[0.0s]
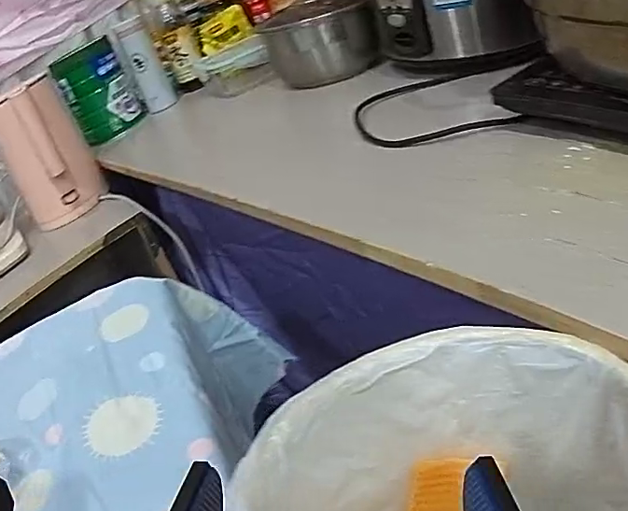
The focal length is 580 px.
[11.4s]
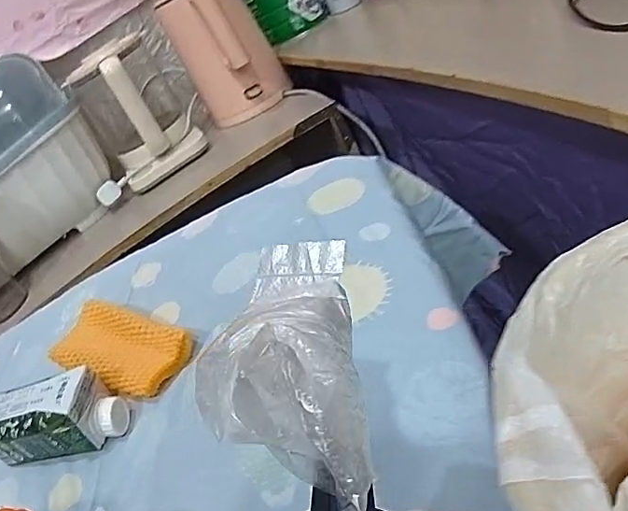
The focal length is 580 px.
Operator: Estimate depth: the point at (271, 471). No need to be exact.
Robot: 30cm
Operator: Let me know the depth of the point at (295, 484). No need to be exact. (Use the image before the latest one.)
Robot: 32cm
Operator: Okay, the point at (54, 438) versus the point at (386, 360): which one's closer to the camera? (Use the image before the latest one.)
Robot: The point at (386, 360)
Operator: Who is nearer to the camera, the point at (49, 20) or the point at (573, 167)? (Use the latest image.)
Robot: The point at (573, 167)
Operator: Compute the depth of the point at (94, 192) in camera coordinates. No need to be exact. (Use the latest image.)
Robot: 86cm
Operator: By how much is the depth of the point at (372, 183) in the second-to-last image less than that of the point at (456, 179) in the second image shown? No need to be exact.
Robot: 29cm
